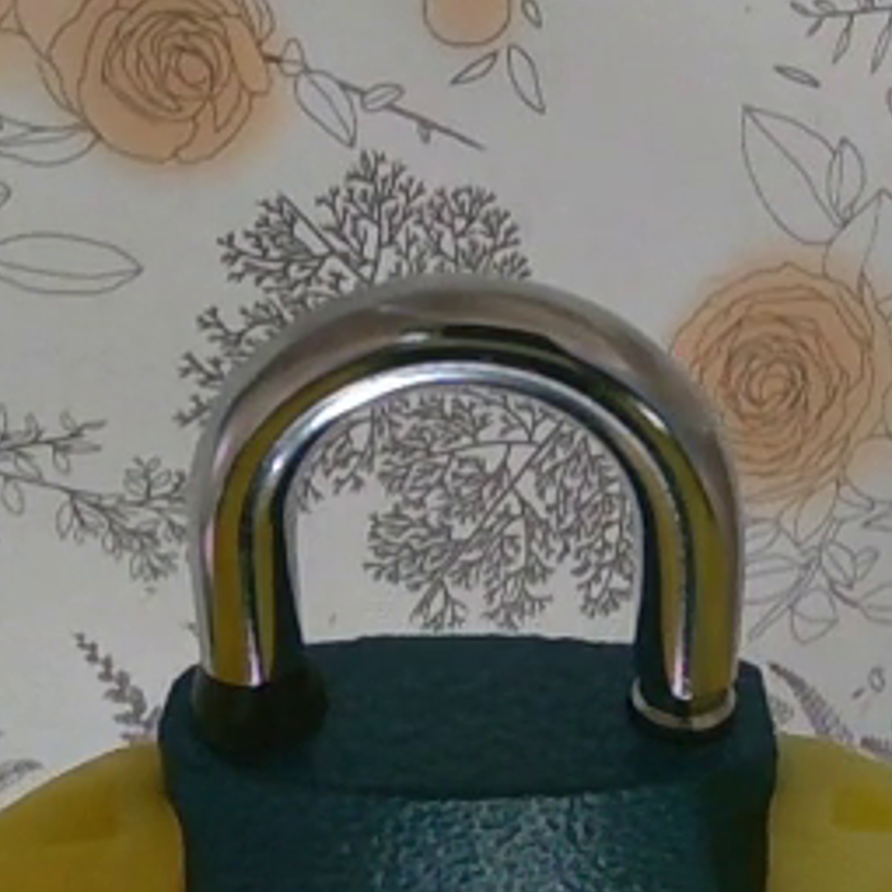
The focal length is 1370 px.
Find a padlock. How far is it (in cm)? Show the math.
Position in the image: (477, 855)
Opposite edges: (162, 724), (771, 724)
Apparent size = 771 - 162 = 609 px
True size: about 3.7 cm
Depth = focal length * true size / apparent size = 1370 * 3.7 / 609 = 8.3 cm
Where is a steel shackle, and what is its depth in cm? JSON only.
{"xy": [432, 330], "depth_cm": 7.4}
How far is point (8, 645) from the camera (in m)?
0.197
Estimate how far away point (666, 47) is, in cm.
20.1
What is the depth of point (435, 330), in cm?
7.4
